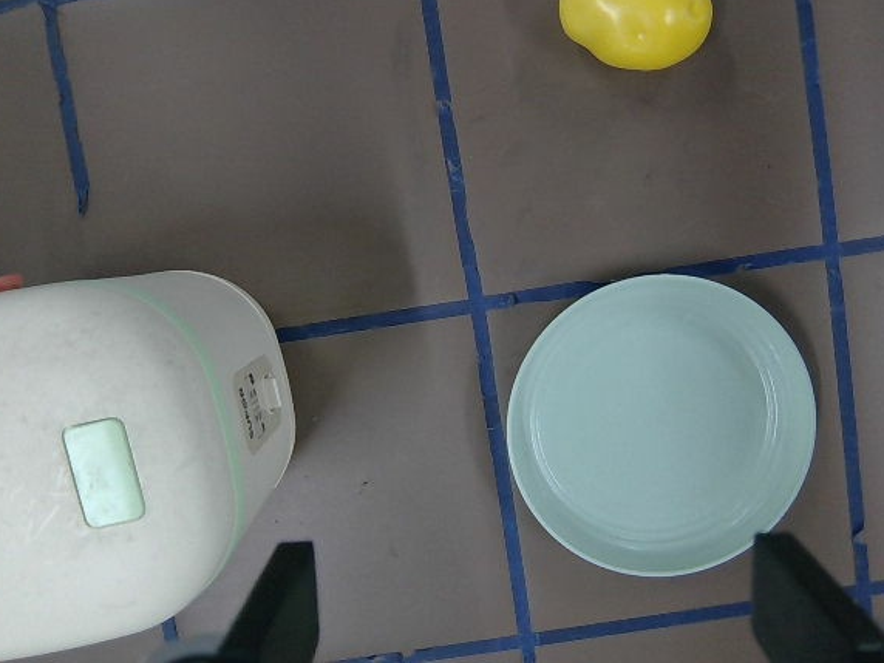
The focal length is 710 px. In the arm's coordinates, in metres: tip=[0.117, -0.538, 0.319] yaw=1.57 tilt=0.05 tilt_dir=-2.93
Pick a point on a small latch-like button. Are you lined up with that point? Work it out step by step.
Small latch-like button: pixel (272, 391)
Going straight down, the gripper lands at: (501, 357)
Gap right in the picture ≈ -0.132 m
Gap up in the picture ≈ -0.007 m
Picture right, in the arm's axes = (cos(yaw), sin(yaw)) = (cos(1.57), sin(1.57)) = (0.001, 1.000)
Picture up, in the arm's axes = (-sin(yaw), cos(yaw)) = (-1.000, 0.001)
Move = gap right × picture right + gap up × picture up = -0.132 × (0.001, 1.000) + (-0.007) × (-1.000, 0.001) = (0.007, -0.132) m
Goal = tip + move = (0.117, -0.538) + (0.007, -0.132) = (0.124, -0.670) m
Distance to move = √(0.007² + (-0.132)²) = 0.132 m
Lined up (within 0.02 m)? 0.132 ≥ 0.02, so no
